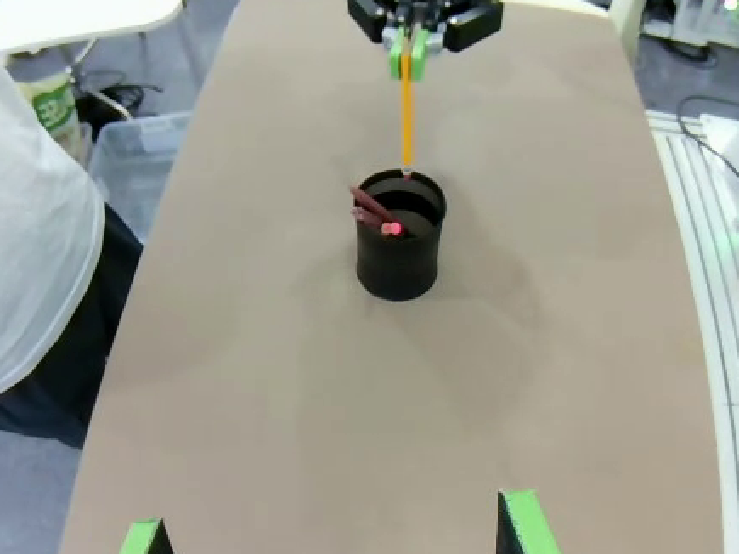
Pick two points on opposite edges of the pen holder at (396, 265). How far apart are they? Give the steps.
True size ≈ 11.8 cm
Edge pixels: (393, 300), (405, 177)
Size in pixels = √((405 − 393)² + (300 − 177)²) = 124 px
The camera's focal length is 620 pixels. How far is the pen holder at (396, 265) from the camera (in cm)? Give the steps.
Depth = focal length × true size ÷ size in pixels = 620 × 11.8 ÷ 124 = 59.0 cm
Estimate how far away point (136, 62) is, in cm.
233.4
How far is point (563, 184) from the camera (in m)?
0.66
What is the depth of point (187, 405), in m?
0.56
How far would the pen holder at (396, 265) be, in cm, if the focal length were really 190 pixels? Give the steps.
Depth = focal length × true size ÷ size in pixels = 190 × 11.8 ÷ 124 = 18.1 cm
